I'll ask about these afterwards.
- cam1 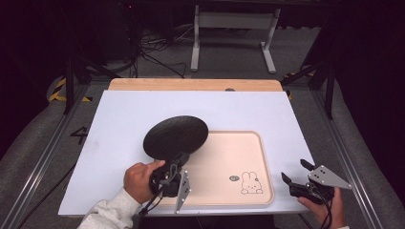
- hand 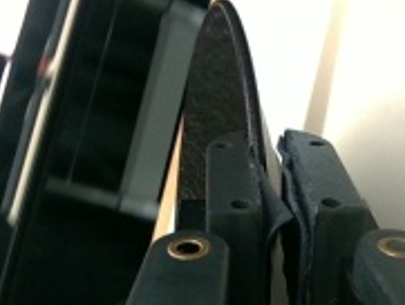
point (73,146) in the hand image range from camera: 2.00 meters.
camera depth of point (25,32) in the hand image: 1.82 meters.
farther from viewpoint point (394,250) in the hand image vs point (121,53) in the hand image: Point (121,53) in the hand image.
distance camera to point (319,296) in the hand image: 0.09 meters.
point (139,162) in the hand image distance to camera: 1.98 meters.
